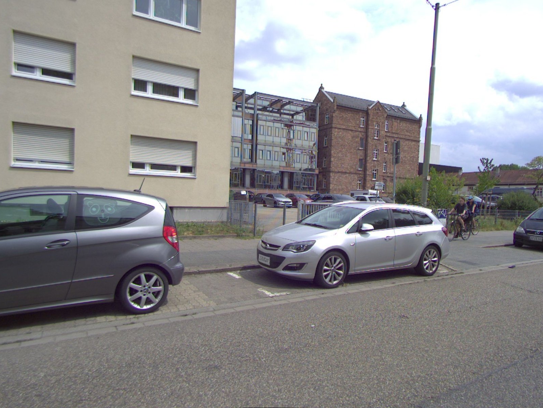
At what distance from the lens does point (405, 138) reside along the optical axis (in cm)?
6896

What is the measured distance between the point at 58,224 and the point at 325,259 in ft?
13.2

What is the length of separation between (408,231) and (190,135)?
927 cm

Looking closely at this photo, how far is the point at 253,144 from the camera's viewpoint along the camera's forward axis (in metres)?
54.1

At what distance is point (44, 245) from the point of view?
374 centimetres

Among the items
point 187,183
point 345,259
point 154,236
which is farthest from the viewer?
point 187,183

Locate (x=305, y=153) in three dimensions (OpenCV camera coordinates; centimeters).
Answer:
(587, -844, 5821)

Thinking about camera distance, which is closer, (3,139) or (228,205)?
(3,139)

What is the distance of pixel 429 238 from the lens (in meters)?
7.22

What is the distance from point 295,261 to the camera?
5.76 m

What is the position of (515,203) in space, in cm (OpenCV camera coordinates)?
(1775, -5, 2440)

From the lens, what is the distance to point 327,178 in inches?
2407

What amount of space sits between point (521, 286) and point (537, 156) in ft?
83.3

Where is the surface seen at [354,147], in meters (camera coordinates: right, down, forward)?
(15.64, -10.26, 63.22)

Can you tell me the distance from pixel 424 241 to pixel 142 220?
18.4ft

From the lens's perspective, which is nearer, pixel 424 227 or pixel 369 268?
pixel 369 268

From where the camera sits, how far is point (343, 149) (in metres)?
62.1

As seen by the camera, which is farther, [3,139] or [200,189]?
[200,189]

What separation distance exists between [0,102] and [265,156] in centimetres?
4534

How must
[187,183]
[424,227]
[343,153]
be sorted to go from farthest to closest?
[343,153]
[187,183]
[424,227]

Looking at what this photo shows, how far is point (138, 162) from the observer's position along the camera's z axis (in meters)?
12.9

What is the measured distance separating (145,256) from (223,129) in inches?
402

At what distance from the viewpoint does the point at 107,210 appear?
13.8 ft
